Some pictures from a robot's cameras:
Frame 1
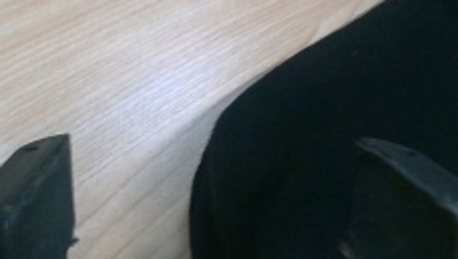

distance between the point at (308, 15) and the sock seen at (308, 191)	9 cm
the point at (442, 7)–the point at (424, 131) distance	8 cm
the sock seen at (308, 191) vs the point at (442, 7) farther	the point at (442, 7)
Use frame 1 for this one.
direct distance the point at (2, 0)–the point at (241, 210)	12 cm
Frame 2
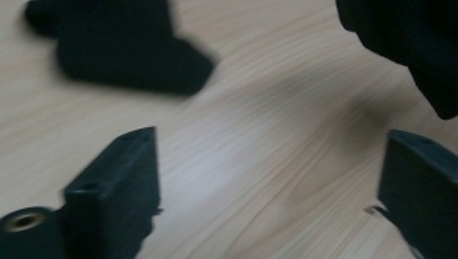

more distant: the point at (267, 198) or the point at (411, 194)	the point at (267, 198)
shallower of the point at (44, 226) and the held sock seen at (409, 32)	the point at (44, 226)
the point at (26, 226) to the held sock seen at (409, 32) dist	18 cm
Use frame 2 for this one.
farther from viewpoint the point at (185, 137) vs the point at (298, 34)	the point at (298, 34)
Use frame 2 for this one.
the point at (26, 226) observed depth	7 cm
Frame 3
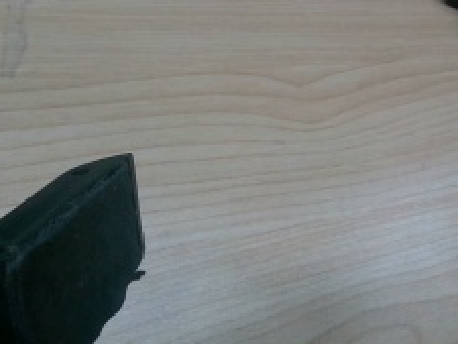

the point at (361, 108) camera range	19 cm
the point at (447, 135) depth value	19 cm
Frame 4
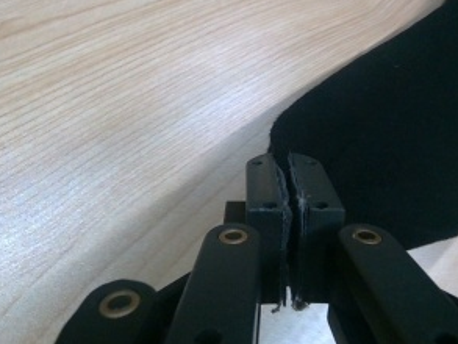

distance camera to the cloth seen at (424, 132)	16 cm
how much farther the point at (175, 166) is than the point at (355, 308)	7 cm
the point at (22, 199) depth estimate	12 cm
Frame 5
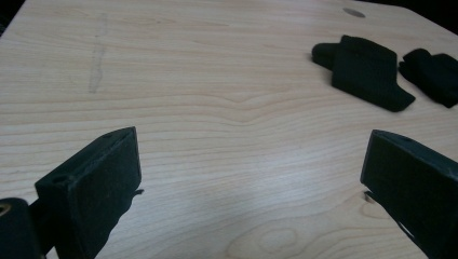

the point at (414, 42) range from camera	44 cm
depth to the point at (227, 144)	18 cm
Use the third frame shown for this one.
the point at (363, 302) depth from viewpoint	13 cm
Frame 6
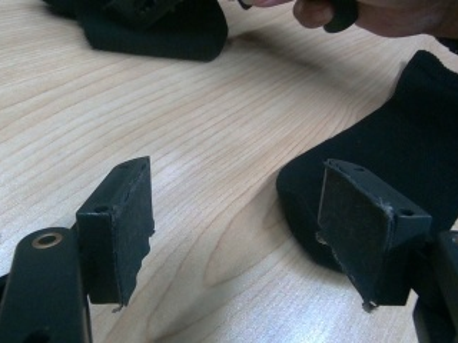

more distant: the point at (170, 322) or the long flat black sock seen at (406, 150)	the long flat black sock seen at (406, 150)
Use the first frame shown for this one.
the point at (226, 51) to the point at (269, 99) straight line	3 cm
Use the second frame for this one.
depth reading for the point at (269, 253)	15 cm
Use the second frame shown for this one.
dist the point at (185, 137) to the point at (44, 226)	13 cm
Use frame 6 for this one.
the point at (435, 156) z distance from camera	22 cm
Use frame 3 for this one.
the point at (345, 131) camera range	18 cm
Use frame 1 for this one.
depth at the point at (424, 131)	19 cm
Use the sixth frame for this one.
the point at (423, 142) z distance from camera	22 cm
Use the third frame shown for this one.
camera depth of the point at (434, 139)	18 cm
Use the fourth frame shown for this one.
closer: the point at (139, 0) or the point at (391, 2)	the point at (139, 0)
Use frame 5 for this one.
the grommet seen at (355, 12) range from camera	51 cm
